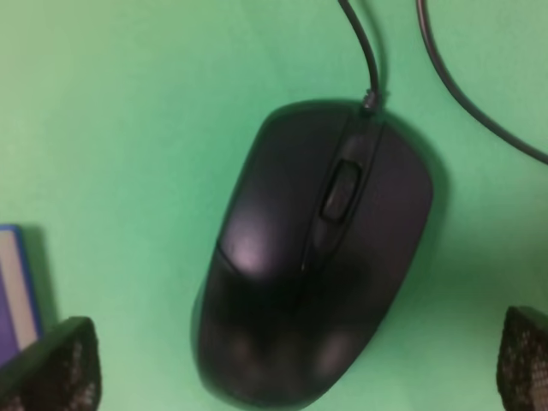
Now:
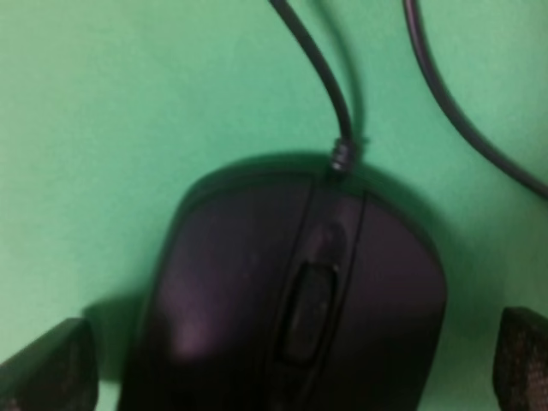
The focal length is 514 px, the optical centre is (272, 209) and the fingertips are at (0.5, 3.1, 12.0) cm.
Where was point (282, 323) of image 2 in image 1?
[327, 195]
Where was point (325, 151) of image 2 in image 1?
[360, 98]
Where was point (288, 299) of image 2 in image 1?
[332, 180]
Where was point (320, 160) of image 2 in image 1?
[356, 103]
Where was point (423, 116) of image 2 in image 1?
[427, 81]
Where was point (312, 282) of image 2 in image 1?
[346, 172]
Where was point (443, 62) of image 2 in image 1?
[442, 45]
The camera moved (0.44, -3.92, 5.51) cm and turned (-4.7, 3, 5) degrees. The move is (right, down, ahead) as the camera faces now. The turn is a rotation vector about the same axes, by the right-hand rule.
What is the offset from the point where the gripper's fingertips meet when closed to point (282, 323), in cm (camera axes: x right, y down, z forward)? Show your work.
Same point in image 1: (327, 195)
Lens distortion: small
With the camera's turn undone = (327, 195) rotated by (4.7, -3, -5) degrees = (297, 149)
Shift in y = 149 − 323 = -174 px
Pixels from centre = 149 − 209 = -60 px
Depth = (focal length × move down − pixels from centre × move ahead) ÷ shift = (514 × (-3.92) − (-60) × 5.51) ÷ (-174) = (-2014.88 − (-330.6)) ÷ (-174) = -1684.28 ÷ (-174) = 9.7 cm
Right of the camera = (x − centre x) × depth ÷ focal length = (282 − 272) × 9.7 ÷ 514 = 0.2 cm
Down from the camera = (y − centre y) × depth ÷ focal length = (323 − 209) × 9.7 ÷ 514 = 2.2 cm
From the fingertips = (right, down, depth) − fingertips = (0.2, 2.2, 9.7) − (0.5, 3.1, 12.0) = (-0.3, -0.9, -2.3) cm
Would the fingertips close on that exact spot? maybe
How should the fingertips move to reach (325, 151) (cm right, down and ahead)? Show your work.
Same point in image 1: (360, 98)
Lens distortion: small
With the camera's turn undone = (360, 98) rotated by (4.7, -3, -5) degrees = (322, 48)
Shift in y = 48 − 151 = -103 px
Pixels from centre = 48 − 209 = -161 px
Depth = (focal length × move down − pixels from centre × move ahead) ÷ shift = (514 × (-3.92) − (-161) × 5.51) ÷ (-103) = (-2014.88 − (-887.11)) ÷ (-103) = -1127.77 ÷ (-103) = 10.9 cm
Right of the camera = (x − centre x) × depth ÷ focal length = (325 − 272) × 10.9 ÷ 514 = 1.1 cm
Down from the camera = (y − centre y) × depth ÷ focal length = (151 − 209) × 10.9 ÷ 514 = -1.2 cm
From the fingertips = (right, down, depth) − fingertips = (1.1, -1.2, 10.9) − (0.5, 3.1, 12.0) = (0.6, -4.3, -1.1) cm
Would the fingertips close on that exact spot? no
